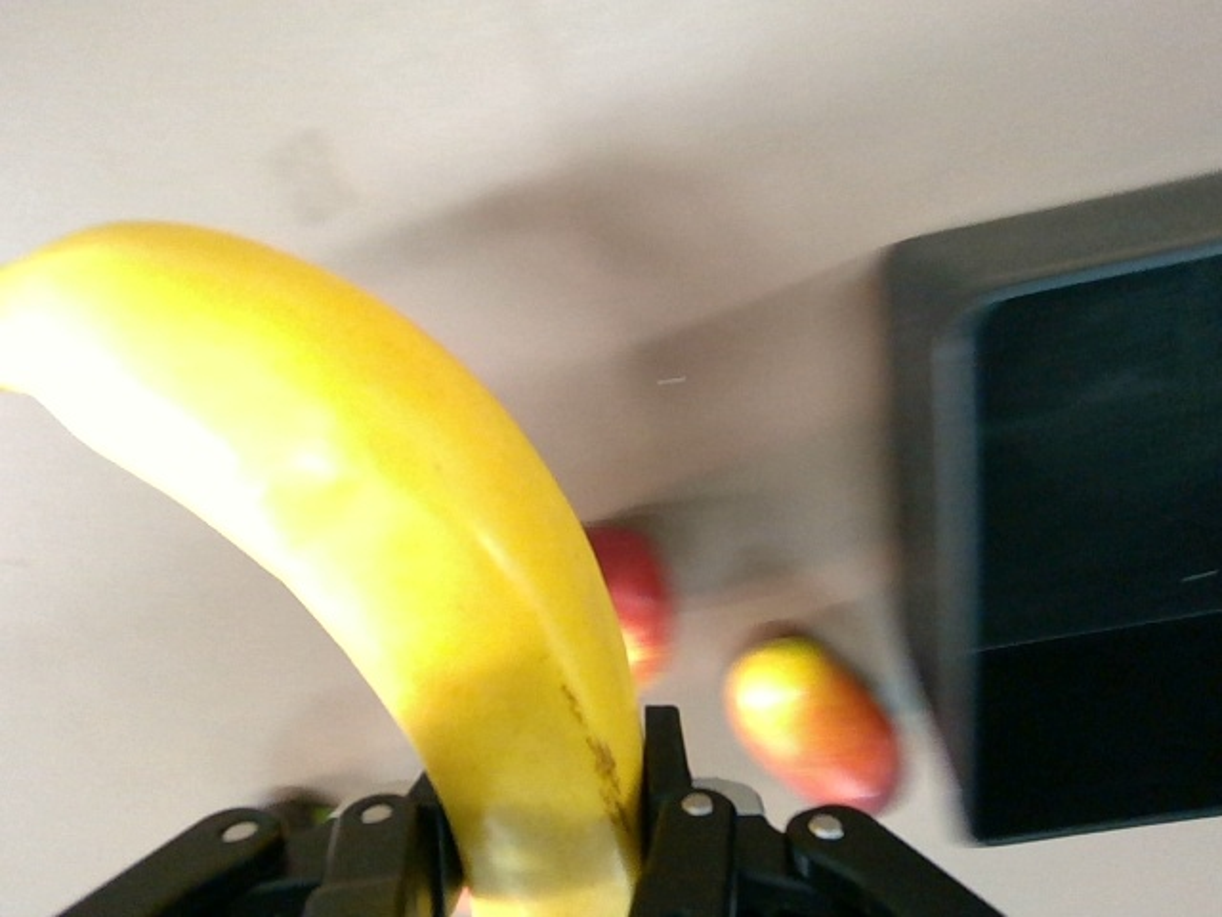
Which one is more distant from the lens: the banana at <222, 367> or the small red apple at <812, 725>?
My answer is the small red apple.
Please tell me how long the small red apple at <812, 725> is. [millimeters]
Maybe 98 millimeters.
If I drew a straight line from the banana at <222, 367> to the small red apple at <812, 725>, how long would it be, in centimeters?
Approximately 31.9 centimeters.
